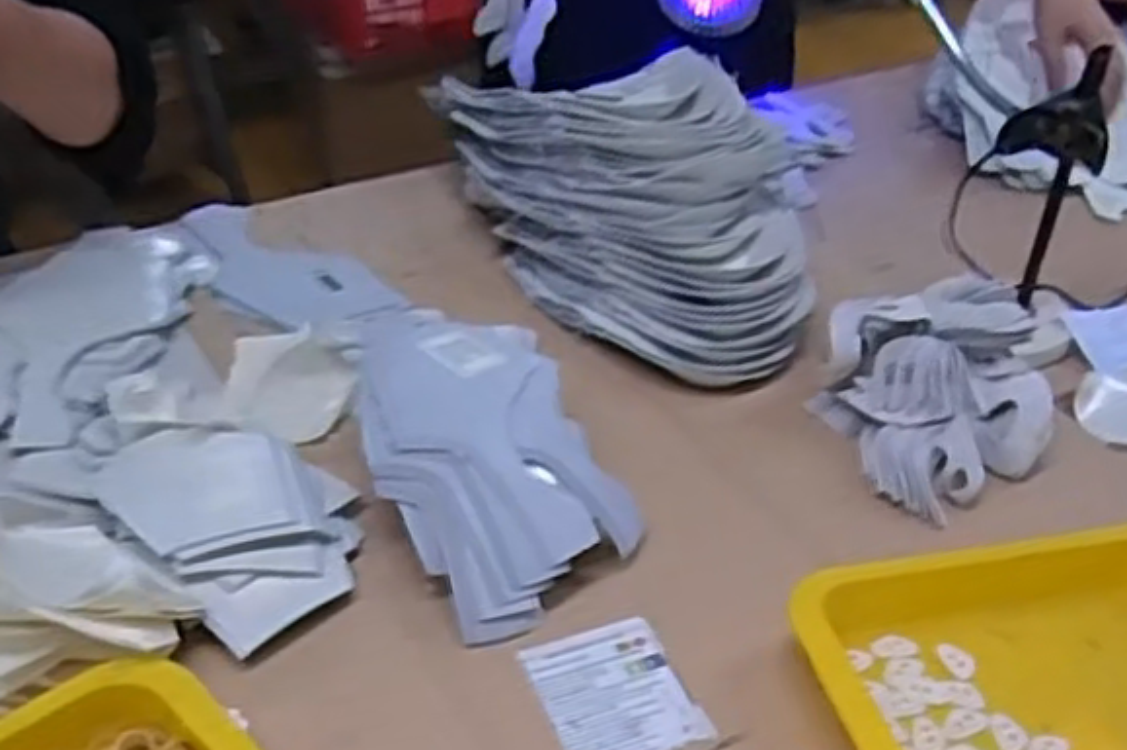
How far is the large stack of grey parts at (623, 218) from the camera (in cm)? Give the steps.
Edges: (472, 203), (797, 206)
True span ~ 24.1 cm
Apparent span = sqrt((797 - 472)**2 + (206 - 203)**2) = 325 px
Focal length ~ 1220 px
Distance = focal length * true span / apparent span = 1220 * 24.1 / 325 = 90.5 cm
